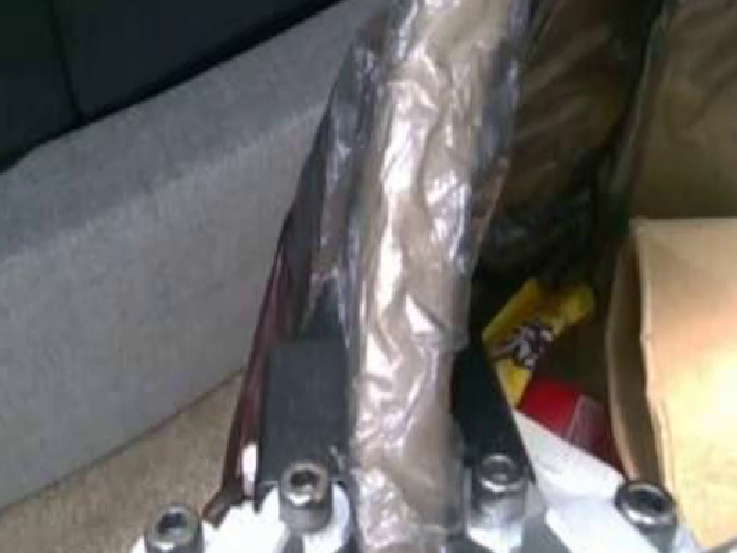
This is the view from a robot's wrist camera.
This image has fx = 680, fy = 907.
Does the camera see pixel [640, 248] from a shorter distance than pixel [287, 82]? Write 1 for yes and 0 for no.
1
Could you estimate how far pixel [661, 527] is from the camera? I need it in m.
0.094 meters
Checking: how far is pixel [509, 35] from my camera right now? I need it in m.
0.111 meters
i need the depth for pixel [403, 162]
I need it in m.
0.107 meters
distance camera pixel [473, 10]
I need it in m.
0.110 meters
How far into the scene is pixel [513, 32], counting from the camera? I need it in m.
0.112 meters
